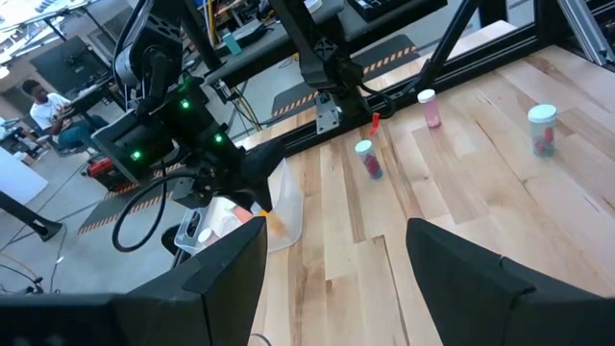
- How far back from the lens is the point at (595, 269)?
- It's roughly 27.6 centimetres from the lens.
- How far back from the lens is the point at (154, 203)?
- It's roughly 281.5 centimetres from the lens.
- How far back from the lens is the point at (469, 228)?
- It's roughly 36.0 centimetres from the lens.
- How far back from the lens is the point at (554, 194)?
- It's roughly 34.1 centimetres from the lens.
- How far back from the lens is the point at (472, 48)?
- It's roughly 59.7 centimetres from the lens.
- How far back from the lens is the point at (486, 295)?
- It's roughly 6.6 centimetres from the lens.
